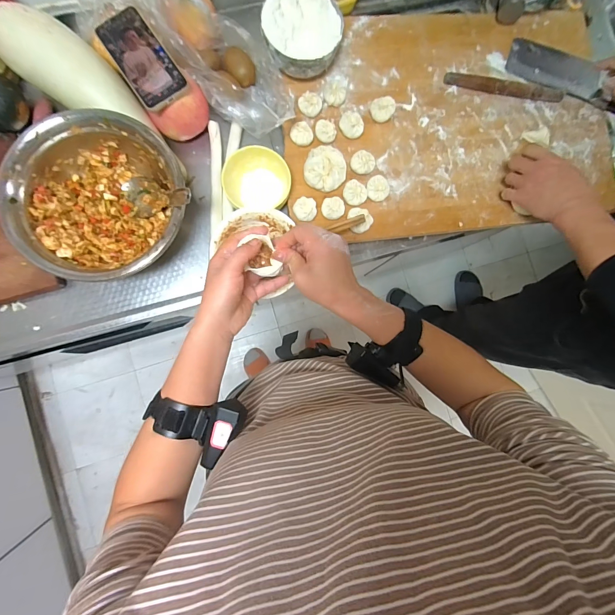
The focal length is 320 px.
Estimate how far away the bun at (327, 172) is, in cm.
56.4
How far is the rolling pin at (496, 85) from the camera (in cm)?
62.3
